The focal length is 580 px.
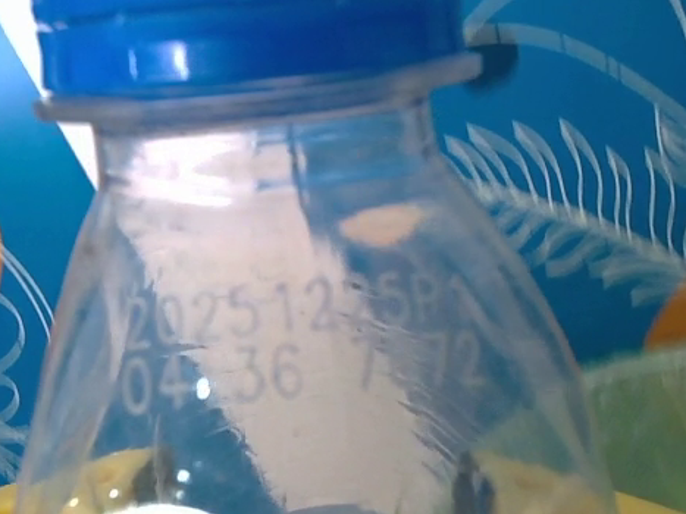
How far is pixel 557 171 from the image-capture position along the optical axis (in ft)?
1.153

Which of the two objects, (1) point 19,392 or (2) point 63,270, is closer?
(2) point 63,270

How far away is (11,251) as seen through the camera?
0.353 meters

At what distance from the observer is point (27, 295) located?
36.3 centimetres

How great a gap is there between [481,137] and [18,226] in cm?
28.8

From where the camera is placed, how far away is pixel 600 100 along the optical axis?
0.340 metres

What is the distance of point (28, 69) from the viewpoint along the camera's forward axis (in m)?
0.322

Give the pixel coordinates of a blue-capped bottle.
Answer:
(310, 363)

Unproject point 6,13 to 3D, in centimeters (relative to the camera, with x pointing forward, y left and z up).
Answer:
(31.3, 18.8, 13.6)

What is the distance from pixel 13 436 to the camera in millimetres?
395

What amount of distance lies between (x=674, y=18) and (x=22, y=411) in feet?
1.564

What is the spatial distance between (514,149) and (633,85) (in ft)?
0.240

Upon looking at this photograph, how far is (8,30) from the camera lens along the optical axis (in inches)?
12.41

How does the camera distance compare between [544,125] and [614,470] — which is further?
[614,470]

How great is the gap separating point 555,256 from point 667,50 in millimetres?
129

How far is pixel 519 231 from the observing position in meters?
0.361

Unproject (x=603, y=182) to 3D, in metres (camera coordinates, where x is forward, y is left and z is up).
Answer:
(0.355, -0.155, 0.044)
